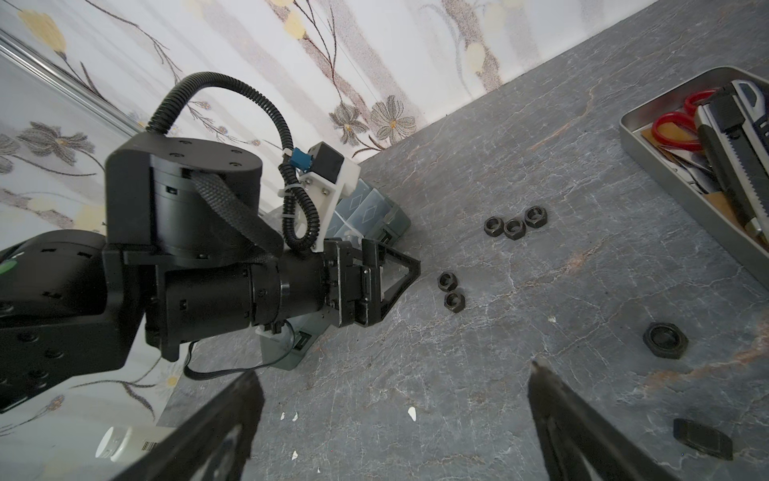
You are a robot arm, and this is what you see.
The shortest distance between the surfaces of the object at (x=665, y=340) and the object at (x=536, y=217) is 0.12 m.
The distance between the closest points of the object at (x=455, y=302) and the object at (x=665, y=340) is 0.15 m.
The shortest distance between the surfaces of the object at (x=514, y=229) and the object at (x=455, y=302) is 0.08 m.
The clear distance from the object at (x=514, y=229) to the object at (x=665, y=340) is 0.13 m.
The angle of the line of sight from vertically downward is 52°.
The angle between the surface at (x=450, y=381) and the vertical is 90°.
